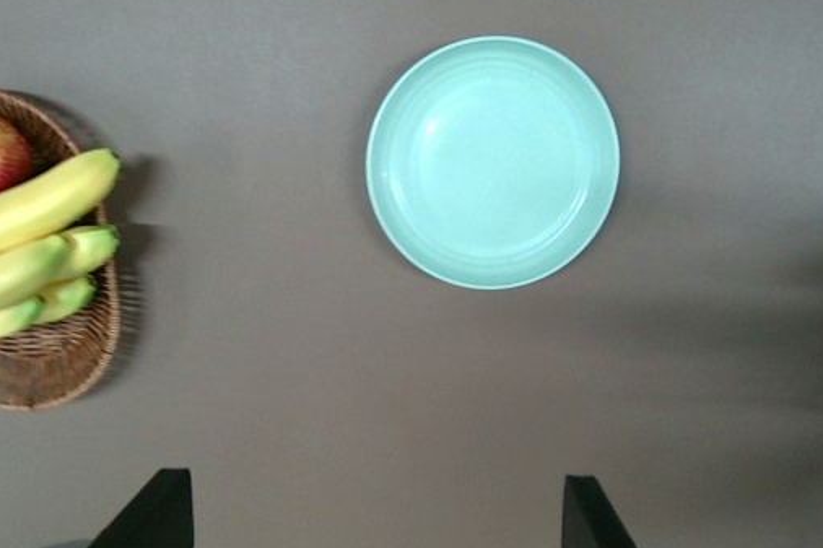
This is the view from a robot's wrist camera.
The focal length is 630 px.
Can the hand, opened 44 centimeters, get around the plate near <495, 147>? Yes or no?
Yes.

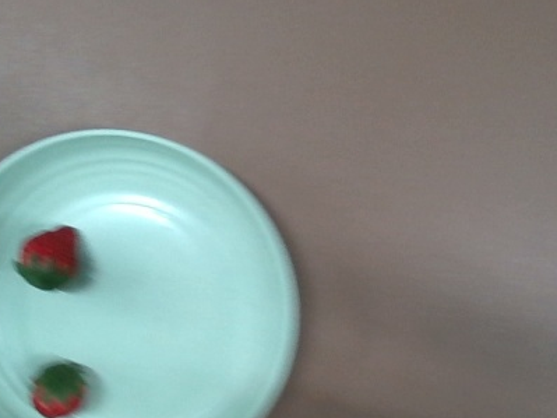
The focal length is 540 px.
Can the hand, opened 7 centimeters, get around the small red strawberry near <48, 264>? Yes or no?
Yes.

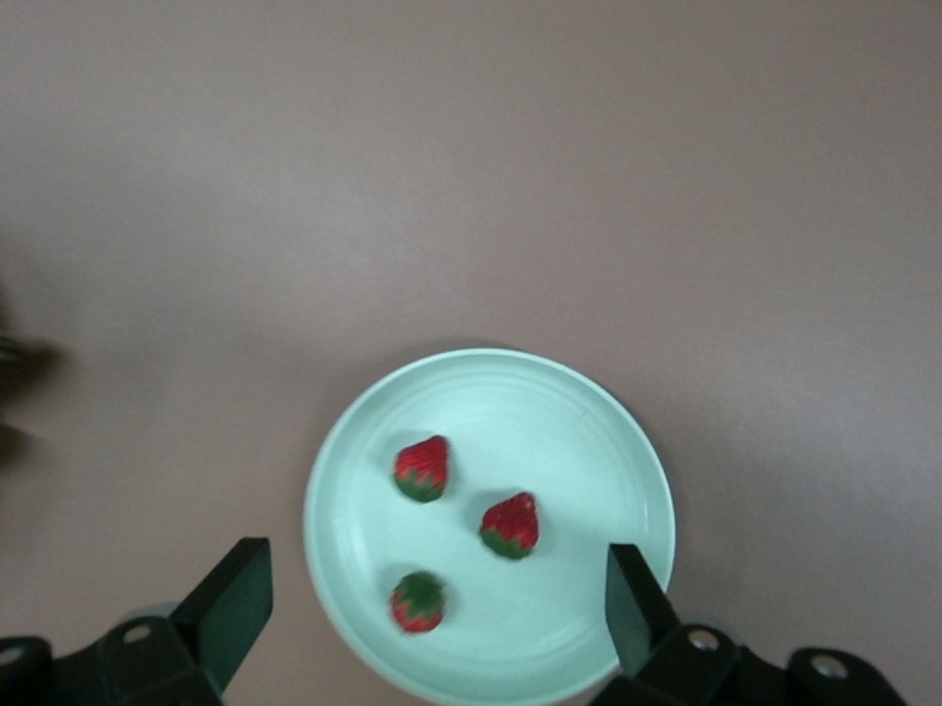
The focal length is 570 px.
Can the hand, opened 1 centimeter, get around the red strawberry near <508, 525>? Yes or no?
No.

